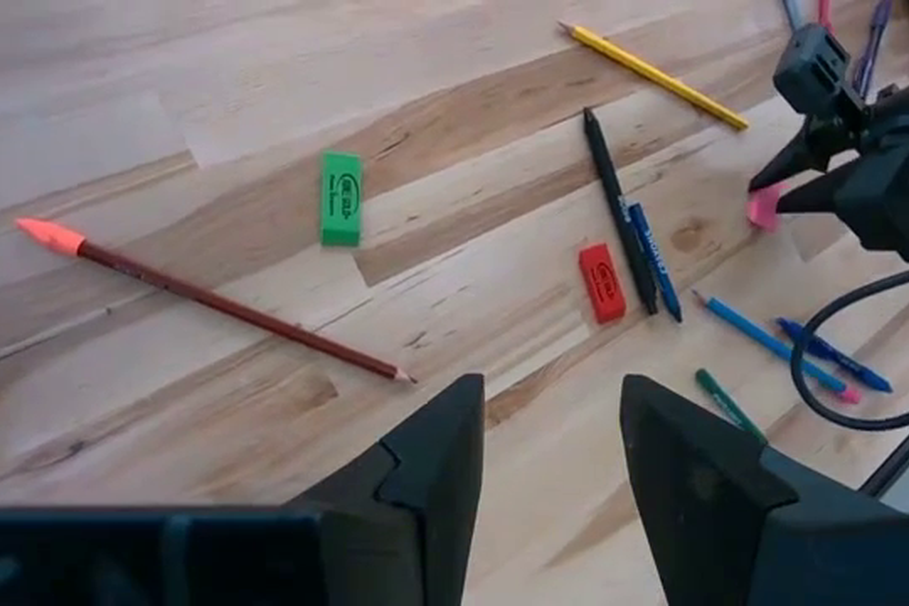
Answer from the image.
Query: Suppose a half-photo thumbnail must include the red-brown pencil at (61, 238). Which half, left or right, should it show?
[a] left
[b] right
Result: a
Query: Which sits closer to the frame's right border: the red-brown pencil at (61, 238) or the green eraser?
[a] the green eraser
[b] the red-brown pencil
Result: a
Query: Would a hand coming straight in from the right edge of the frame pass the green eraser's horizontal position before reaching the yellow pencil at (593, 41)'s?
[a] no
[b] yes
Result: a
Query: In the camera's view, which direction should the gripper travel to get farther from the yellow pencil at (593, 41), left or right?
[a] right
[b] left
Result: b
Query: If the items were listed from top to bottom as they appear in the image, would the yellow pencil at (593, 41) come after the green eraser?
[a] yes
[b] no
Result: b
